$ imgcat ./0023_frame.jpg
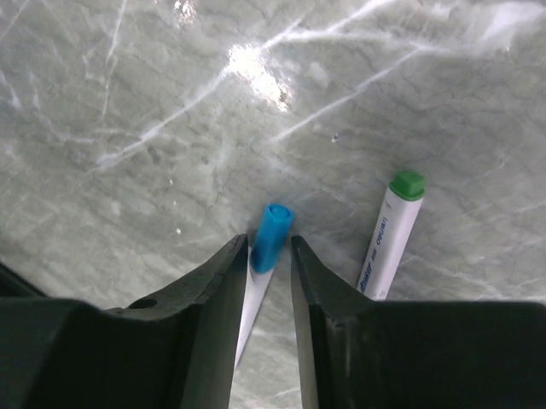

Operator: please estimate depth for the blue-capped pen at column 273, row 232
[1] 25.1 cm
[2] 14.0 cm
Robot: 2
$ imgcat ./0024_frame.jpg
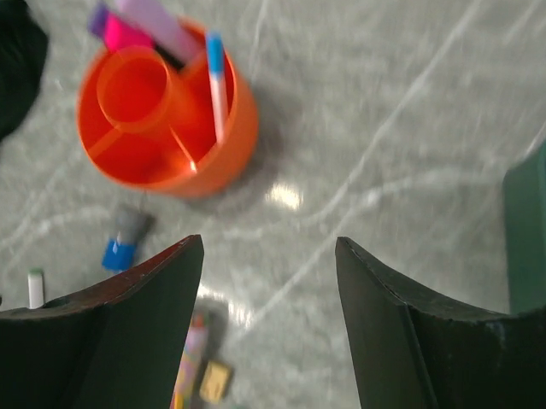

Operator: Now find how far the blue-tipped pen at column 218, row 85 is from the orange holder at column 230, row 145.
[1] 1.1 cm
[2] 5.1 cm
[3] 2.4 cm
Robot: 2
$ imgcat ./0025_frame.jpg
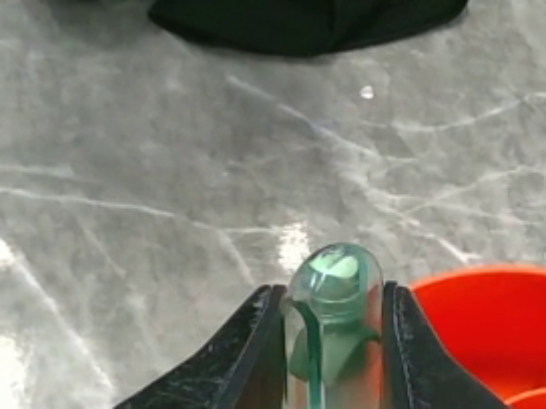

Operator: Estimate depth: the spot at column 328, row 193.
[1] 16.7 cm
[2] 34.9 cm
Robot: 2
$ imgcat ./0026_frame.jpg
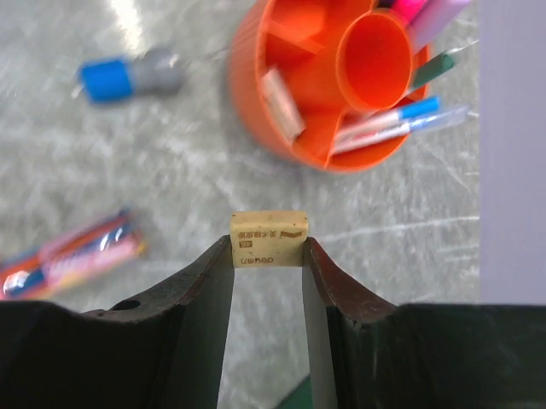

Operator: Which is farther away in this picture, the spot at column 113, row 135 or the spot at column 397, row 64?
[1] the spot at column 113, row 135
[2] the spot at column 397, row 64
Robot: 1
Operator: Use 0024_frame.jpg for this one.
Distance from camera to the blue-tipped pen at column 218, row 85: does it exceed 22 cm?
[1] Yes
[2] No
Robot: 1
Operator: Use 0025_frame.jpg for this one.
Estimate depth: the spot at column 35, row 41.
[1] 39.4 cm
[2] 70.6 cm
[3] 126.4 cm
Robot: 1
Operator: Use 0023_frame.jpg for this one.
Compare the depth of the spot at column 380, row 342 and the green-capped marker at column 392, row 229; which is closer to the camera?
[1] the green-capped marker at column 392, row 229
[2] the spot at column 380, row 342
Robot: 2
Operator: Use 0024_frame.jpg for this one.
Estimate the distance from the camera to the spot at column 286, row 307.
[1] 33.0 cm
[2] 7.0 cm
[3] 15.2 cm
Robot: 1
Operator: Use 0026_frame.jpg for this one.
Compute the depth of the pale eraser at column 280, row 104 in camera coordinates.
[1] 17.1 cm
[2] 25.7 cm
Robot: 2
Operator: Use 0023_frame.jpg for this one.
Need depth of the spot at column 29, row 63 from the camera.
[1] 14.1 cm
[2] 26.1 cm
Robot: 1
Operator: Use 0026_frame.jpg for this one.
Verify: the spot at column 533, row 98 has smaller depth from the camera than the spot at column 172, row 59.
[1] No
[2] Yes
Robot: 1
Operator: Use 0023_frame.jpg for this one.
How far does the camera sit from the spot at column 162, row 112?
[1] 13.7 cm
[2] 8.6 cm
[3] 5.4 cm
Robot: 1
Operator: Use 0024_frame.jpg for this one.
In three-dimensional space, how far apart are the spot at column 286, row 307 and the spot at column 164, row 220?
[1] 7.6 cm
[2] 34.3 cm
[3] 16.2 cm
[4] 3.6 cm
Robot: 3
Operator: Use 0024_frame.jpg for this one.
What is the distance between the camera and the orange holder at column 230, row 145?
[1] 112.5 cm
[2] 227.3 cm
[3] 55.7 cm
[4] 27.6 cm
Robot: 4
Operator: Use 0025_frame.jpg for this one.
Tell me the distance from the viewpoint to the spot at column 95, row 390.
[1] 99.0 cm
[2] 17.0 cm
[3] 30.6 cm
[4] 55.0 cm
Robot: 3
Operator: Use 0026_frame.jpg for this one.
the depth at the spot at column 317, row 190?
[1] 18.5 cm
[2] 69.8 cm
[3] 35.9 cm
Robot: 3
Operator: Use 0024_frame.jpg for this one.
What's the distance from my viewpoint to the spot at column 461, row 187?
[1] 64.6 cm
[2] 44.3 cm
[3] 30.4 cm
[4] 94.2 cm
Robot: 3
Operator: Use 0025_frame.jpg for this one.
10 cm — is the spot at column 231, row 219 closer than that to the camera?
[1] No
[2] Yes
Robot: 1
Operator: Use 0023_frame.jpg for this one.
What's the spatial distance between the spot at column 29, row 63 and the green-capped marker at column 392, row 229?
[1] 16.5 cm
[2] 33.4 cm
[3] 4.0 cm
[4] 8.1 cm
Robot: 1
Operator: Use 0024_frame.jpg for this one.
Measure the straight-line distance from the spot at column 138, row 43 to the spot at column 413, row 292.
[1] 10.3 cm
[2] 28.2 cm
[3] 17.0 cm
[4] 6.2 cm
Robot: 2
